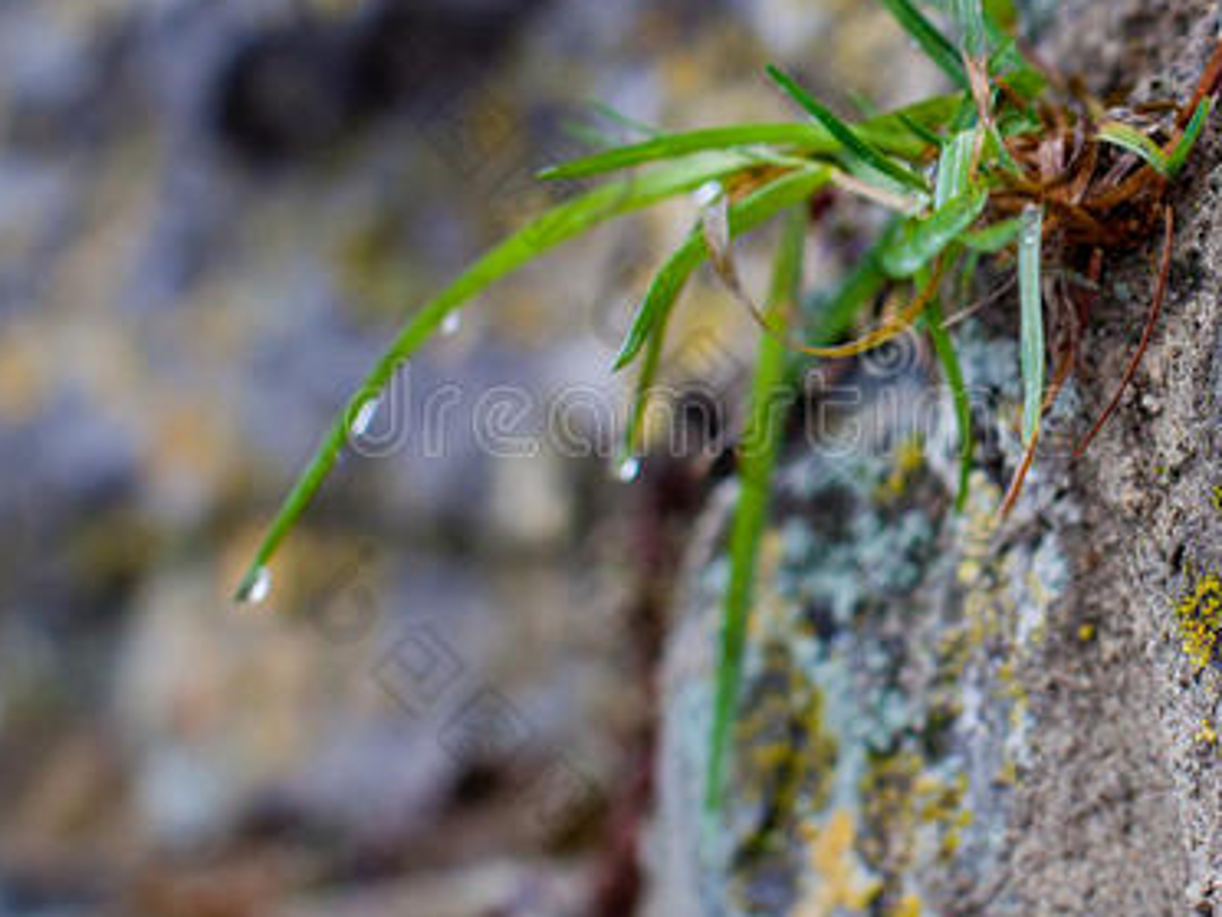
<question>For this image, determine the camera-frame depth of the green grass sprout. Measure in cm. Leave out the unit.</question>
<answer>14.9</answer>
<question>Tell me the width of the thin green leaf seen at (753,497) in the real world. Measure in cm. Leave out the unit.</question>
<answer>0.3</answer>
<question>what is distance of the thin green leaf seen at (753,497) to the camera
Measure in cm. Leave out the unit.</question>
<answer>16.2</answer>
